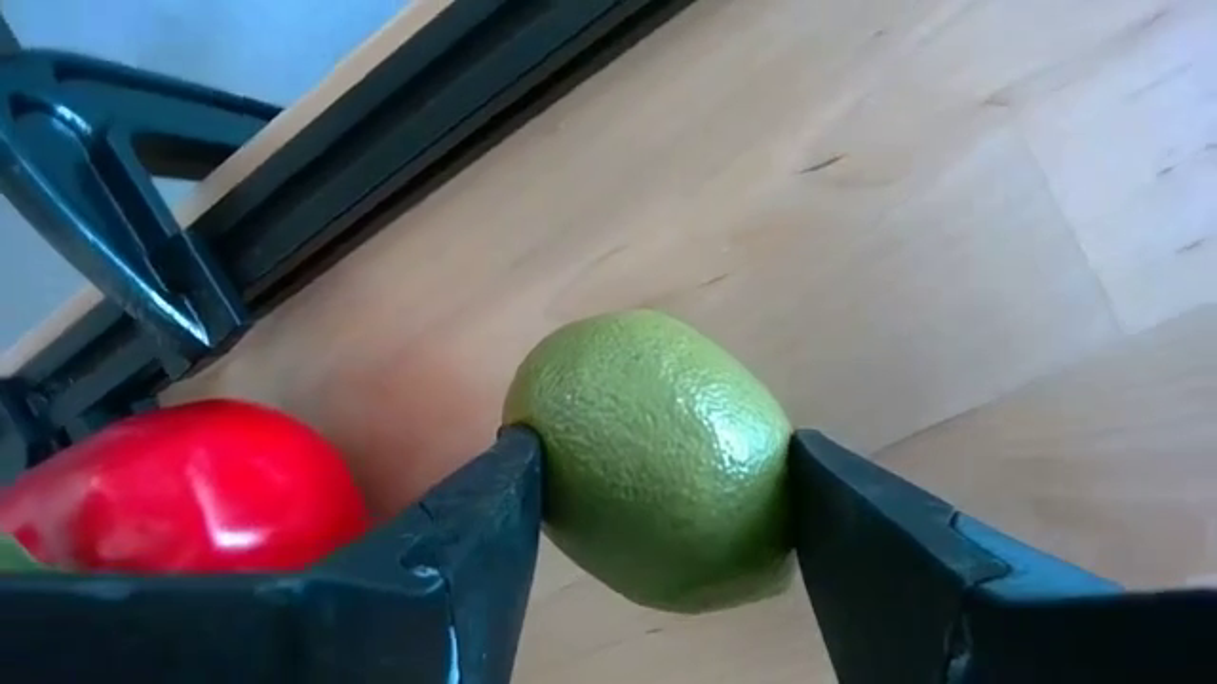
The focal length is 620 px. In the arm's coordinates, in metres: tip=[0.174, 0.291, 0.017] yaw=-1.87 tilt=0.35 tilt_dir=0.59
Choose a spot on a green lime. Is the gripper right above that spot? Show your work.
Green lime: at (656, 466)
Where the gripper would land: (670, 455)
Gap right in the picture ≈ 0.000 m
Gap up in the picture ≈ 0.002 m
Picture right, in the arm's axes = (cos(yaw), sin(yaw)) = (cos(-1.87), sin(-1.87)) = (-0.295, -0.956)
Picture up, in the arm's axes = (-sin(yaw), cos(yaw)) = (0.956, -0.295)
Move = gap right · picture right + gap up · picture up = 0.000 · (-0.295, -0.956) + 0.002 · (0.956, -0.295) = (0.002, -0.001) m
Goal = tip + move = (0.174, 0.291) + (0.002, -0.001) = (0.176, 0.290) m
Length of the move = √(0.002² + (-0.001)²) = 0.002 m
Lined up (within 0.02 m)? 0.002 < 0.02, so yes
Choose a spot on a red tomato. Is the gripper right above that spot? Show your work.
Red tomato: at (193, 483)
Where the gripper would land: (670, 455)
Gap right in the picture ≈ -0.086 m
Gap up in the picture ≈ -0.007 m
Picture right, in the arm's axes = (cos(yaw), sin(yaw)) = (cos(-1.87), sin(-1.87)) = (-0.295, -0.956)
Picture up, in the arm's axes = (-sin(yaw), cos(yaw)) = (0.956, -0.295)
Move = gap right · picture right + gap up · picture up = -0.086 · (-0.295, -0.956) + (-0.007) · (0.956, -0.295) = (0.019, 0.084) m
Goal = tip + move = (0.174, 0.291) + (0.019, 0.084) = (0.193, 0.375) m
Length of the move = √(0.019² + 0.084²) = 0.086 m
Lined up (within 0.02 m)? 0.086 ≥ 0.02, so no
